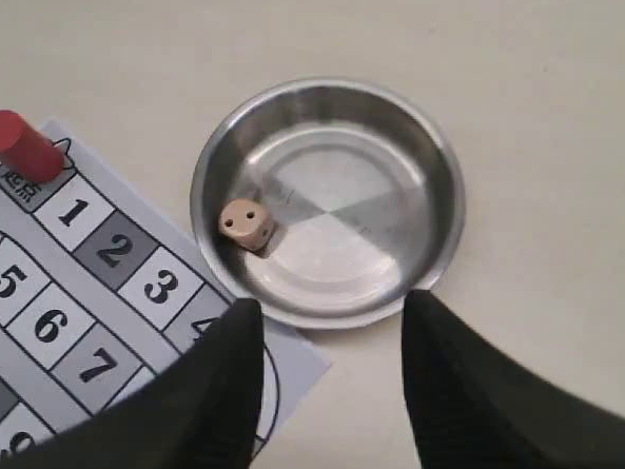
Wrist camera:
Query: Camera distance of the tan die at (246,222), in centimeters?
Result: Roughly 35.2 centimeters.
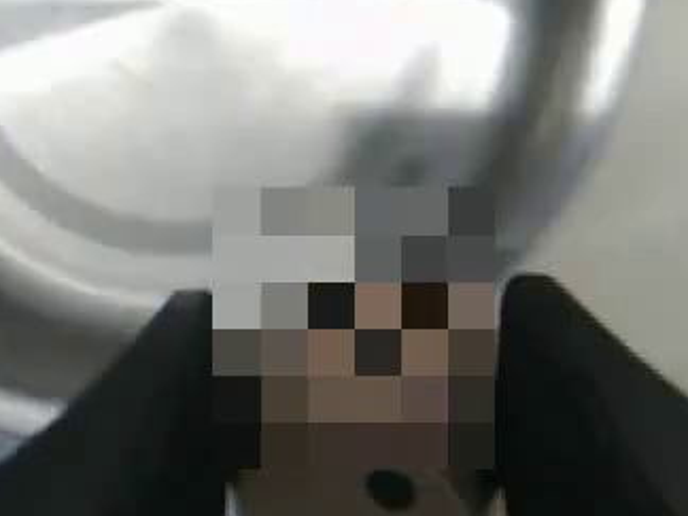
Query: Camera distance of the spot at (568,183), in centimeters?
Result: Roughly 20.0 centimeters.
